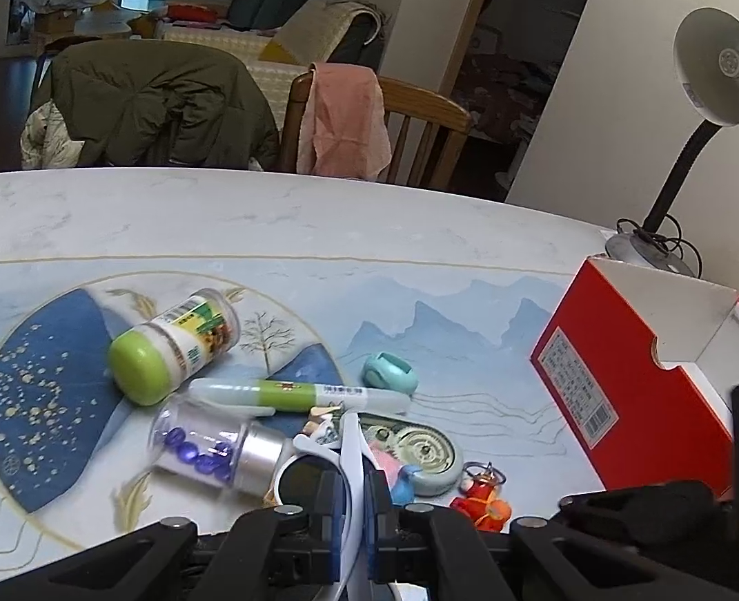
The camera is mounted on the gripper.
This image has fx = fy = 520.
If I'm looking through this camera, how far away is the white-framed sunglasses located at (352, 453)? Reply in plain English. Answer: It's 14.5 cm away.
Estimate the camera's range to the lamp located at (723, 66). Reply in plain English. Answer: Around 46.0 cm.
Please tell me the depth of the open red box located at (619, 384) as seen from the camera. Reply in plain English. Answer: Looks like 33.9 cm.
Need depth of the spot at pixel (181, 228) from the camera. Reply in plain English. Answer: Close to 45.5 cm.
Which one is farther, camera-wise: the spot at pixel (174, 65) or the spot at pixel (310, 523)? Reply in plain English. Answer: My answer is the spot at pixel (174, 65).
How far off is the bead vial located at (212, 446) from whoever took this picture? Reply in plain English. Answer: Roughly 24.2 cm.
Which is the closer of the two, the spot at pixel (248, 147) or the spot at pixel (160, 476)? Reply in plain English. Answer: The spot at pixel (160, 476).
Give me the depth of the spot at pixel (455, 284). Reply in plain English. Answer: About 50.6 cm.
